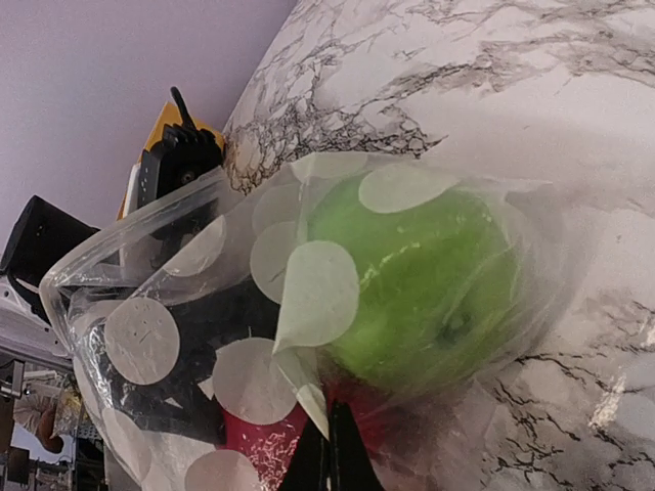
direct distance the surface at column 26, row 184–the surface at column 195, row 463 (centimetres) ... 70.0
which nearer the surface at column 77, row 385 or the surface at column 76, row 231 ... surface at column 76, row 231
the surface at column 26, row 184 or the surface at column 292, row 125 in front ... surface at column 292, row 125
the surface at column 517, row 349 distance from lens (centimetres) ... 11.7
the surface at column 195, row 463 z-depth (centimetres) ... 10.3
